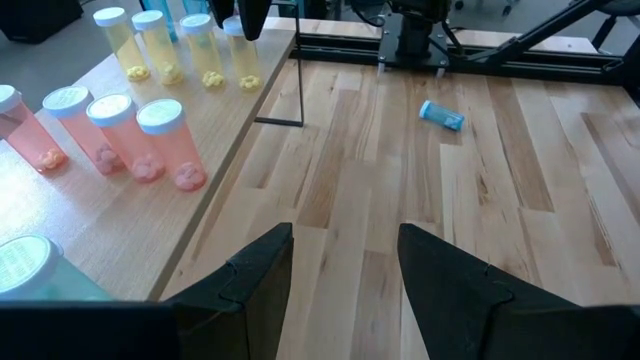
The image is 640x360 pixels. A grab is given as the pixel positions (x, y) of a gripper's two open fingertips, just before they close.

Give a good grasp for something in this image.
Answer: [[416, 110], [467, 128]]

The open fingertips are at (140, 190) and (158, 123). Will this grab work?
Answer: No

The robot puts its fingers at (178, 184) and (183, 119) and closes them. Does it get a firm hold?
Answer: Yes

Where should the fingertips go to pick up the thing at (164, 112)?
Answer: [[144, 186], [200, 118]]

